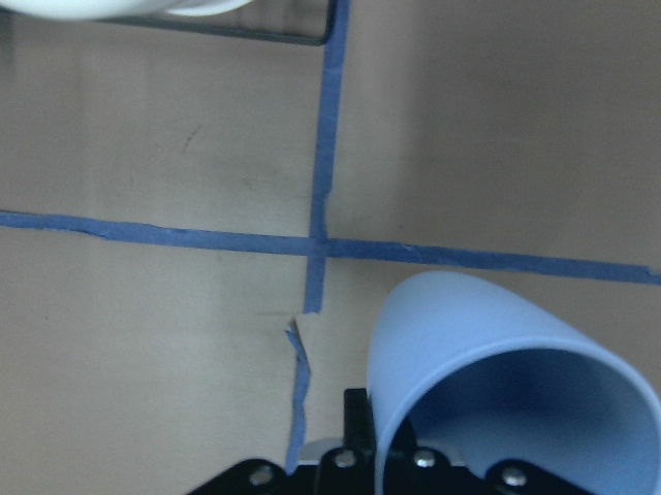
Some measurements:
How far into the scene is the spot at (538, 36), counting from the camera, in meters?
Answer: The spot at (538, 36) sits about 0.231 m away.
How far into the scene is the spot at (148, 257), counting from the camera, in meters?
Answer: The spot at (148, 257) sits about 0.257 m away.
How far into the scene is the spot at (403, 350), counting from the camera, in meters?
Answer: The spot at (403, 350) sits about 0.165 m away.
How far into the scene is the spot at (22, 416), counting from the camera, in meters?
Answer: The spot at (22, 416) sits about 0.278 m away.
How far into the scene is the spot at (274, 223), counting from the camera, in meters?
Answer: The spot at (274, 223) sits about 0.252 m away.
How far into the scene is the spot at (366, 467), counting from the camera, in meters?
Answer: The spot at (366, 467) sits about 0.111 m away.
